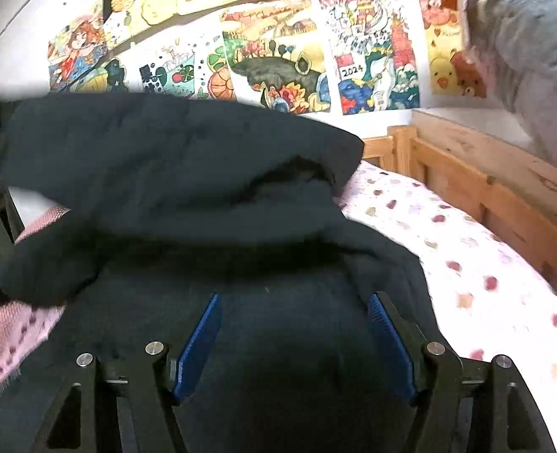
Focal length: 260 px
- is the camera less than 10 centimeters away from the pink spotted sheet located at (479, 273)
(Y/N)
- N
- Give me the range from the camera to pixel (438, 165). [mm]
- About 507 millimeters from the camera.
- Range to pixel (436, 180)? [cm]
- The camera is 53 centimeters from pixel (436, 180).
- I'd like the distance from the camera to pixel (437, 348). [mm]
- 62 millimeters or so.
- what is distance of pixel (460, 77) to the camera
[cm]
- 58 centimeters or so.
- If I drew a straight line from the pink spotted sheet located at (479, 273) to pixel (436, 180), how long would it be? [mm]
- Close to 431 millimeters.
